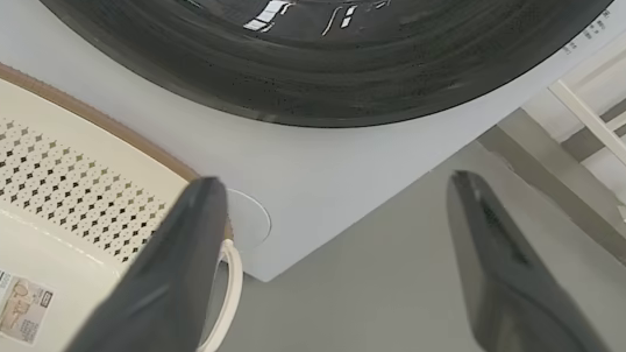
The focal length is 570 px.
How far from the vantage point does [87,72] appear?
0.49 meters

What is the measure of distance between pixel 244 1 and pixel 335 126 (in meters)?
0.12

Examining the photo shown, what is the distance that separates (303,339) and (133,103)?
37.4 cm

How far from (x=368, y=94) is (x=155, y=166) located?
219 mm

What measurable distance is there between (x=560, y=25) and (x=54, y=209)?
0.48 meters

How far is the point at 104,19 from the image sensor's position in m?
0.42

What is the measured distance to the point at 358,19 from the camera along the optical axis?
426 millimetres

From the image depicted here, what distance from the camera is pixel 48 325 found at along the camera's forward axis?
0.53 m

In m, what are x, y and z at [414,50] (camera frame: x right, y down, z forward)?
(0.078, -0.095, 0.419)

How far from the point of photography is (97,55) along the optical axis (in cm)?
48.1

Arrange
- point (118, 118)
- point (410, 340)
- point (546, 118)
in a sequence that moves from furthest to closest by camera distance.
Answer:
1. point (546, 118)
2. point (410, 340)
3. point (118, 118)

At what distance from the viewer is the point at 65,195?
0.56 meters

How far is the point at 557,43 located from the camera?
396 millimetres

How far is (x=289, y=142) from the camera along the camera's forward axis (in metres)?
0.53

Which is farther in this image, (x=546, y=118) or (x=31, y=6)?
(x=546, y=118)

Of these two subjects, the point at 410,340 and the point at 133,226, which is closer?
the point at 133,226

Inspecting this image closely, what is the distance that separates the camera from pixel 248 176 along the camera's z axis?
56.5 centimetres

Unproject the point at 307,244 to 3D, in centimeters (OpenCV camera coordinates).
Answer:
(-0.4, 7.5, 63.2)

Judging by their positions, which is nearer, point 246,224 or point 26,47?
point 26,47

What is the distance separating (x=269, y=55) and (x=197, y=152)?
0.502 ft

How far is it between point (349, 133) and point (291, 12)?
0.431 ft

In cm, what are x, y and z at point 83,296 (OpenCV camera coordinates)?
(-21.7, 11.4, 56.4)

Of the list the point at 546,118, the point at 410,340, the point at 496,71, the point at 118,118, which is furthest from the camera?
the point at 546,118
